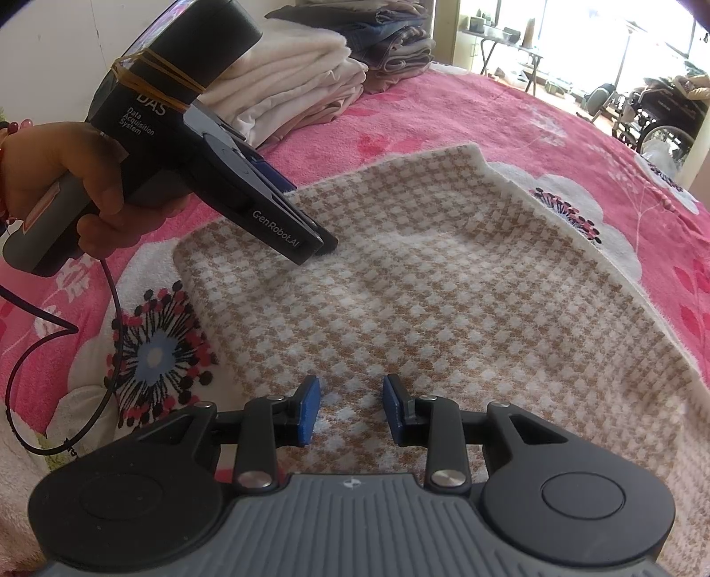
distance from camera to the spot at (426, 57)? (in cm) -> 54.4 cm
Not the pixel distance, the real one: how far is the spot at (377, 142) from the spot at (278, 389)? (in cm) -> 35.2 cm
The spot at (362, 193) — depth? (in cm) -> 26.5 cm
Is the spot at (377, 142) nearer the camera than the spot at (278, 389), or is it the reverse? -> the spot at (278, 389)
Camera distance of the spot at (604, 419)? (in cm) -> 14.6 cm
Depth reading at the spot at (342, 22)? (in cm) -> 40.3 cm
